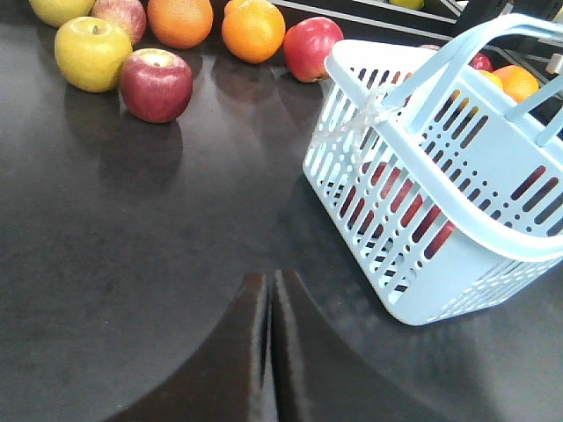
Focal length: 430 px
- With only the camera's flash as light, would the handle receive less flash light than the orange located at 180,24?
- No
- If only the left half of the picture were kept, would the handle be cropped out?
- Yes
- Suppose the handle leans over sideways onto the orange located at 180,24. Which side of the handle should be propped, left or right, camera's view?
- Left
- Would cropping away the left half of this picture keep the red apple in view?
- No
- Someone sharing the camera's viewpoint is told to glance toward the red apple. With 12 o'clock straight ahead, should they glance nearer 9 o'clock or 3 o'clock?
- 9 o'clock
